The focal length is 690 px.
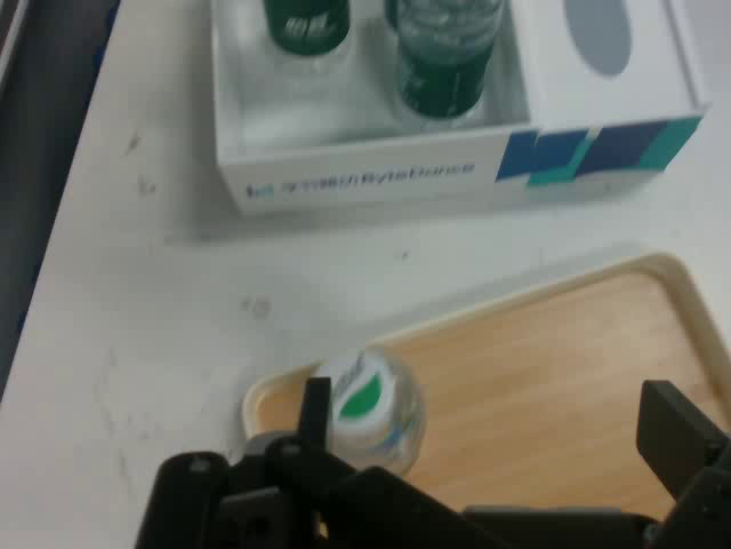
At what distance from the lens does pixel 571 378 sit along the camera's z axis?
1.468ft

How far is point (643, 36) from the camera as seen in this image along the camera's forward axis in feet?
1.449

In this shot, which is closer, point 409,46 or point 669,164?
point 409,46

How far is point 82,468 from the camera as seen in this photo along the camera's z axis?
0.443m

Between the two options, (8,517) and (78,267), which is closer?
(8,517)

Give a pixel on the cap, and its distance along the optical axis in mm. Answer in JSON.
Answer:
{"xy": [363, 398], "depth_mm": 263}

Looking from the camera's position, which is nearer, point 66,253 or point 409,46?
point 409,46

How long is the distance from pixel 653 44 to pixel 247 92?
11.14 inches

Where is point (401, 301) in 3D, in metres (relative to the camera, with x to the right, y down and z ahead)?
(0.024, 0.019, 0.469)

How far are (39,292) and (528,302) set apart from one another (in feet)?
1.098

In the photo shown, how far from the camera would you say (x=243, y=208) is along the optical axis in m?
0.480

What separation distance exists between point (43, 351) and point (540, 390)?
0.330 meters

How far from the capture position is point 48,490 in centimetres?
44.0

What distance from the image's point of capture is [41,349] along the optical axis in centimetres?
46.8

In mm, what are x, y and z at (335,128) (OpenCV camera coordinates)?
(-23, -107, 511)

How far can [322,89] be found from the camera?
521 mm

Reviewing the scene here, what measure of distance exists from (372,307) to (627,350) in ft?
0.552

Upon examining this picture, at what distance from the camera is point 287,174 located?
441 mm
